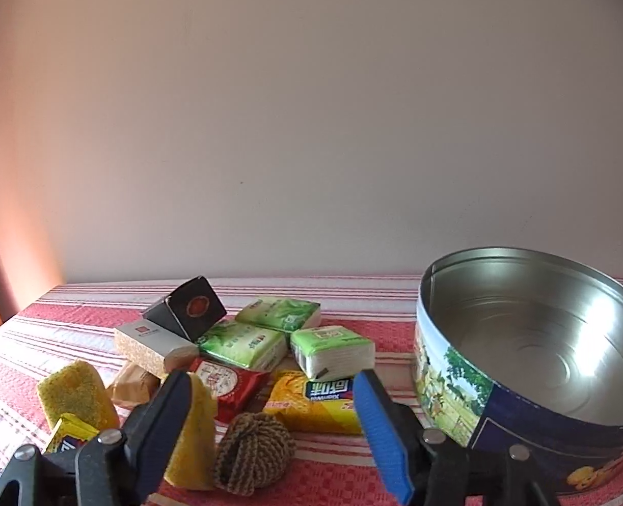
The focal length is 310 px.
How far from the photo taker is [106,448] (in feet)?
0.175

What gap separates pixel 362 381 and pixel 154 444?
0.231ft

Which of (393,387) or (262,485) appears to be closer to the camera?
(262,485)

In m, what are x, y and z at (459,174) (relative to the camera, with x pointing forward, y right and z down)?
(0.354, 0.187, -0.103)

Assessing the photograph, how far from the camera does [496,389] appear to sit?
0.127m

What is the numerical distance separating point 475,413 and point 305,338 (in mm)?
136

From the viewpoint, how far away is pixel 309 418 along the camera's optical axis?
17.7cm

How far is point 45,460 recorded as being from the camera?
0.046 meters

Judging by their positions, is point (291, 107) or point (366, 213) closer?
point (291, 107)

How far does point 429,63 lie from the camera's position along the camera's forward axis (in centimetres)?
31.0

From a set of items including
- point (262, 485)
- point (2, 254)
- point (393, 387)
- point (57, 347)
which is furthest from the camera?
point (2, 254)

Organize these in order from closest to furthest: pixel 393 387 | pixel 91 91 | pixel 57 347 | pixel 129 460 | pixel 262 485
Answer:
pixel 129 460 < pixel 262 485 < pixel 393 387 < pixel 57 347 < pixel 91 91

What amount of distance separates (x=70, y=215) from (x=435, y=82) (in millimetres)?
635

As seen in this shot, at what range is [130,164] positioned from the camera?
41.3 centimetres

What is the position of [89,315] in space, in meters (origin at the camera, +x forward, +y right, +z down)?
(0.363, -0.319, 0.082)

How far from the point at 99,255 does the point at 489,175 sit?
0.642m

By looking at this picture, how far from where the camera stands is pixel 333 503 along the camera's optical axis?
13.1 centimetres

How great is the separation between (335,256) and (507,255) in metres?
0.223

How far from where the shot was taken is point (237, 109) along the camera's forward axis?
0.367m

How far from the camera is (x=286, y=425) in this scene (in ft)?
0.594

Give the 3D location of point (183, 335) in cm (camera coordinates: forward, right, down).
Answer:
(24.8, -11.1, 7.0)

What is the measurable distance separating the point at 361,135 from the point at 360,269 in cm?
17.7

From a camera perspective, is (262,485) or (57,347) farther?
(57,347)
